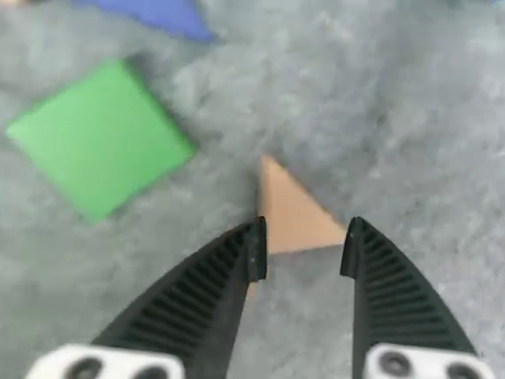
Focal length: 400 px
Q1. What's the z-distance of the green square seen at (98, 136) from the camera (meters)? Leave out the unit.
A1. 0.116

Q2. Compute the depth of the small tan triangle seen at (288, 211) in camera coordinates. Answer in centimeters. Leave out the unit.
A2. 13.9

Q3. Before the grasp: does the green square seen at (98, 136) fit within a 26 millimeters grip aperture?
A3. No.

